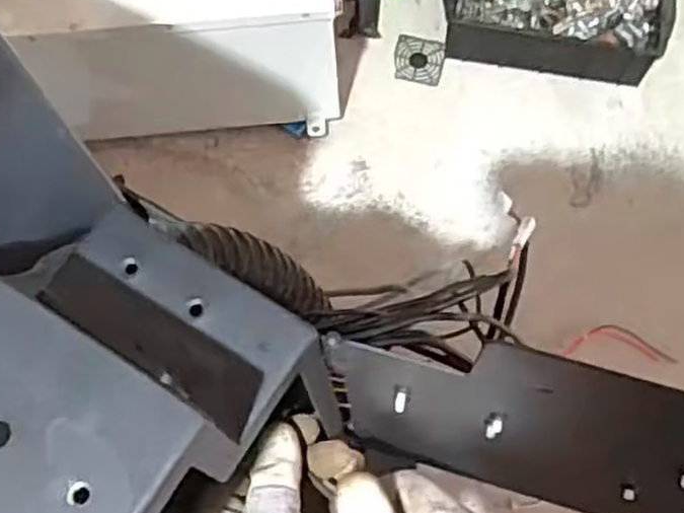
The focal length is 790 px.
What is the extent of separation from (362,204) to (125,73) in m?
0.291

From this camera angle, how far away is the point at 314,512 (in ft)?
1.289

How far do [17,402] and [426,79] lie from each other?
2.532 feet

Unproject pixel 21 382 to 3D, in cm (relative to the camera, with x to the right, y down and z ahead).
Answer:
(-7.6, 3.0, 18.9)

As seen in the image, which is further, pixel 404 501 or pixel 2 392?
pixel 404 501

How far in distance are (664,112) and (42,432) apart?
829mm

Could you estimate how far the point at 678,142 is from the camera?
85.2 centimetres

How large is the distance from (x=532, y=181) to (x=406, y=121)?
156 mm

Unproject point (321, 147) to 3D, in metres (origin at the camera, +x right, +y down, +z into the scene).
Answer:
(-0.023, -0.122, 0.883)

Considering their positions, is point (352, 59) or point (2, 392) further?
point (352, 59)

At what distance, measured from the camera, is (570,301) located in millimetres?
811

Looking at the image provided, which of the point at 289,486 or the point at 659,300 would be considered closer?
the point at 289,486

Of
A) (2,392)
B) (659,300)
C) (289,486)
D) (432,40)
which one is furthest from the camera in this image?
(432,40)

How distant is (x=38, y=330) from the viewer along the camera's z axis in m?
0.193

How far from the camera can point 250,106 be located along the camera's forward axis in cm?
87.0

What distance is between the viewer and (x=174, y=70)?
2.809 feet

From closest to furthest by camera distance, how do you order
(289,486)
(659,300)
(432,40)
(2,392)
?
(2,392), (289,486), (659,300), (432,40)

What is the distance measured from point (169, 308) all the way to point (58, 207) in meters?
0.146

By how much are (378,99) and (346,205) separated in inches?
5.27

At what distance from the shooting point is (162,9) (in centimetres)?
71.5

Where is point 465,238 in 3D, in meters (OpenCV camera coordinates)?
(0.132, -0.019, 0.836)

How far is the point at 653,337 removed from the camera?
795 mm

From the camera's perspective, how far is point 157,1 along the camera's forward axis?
718 mm
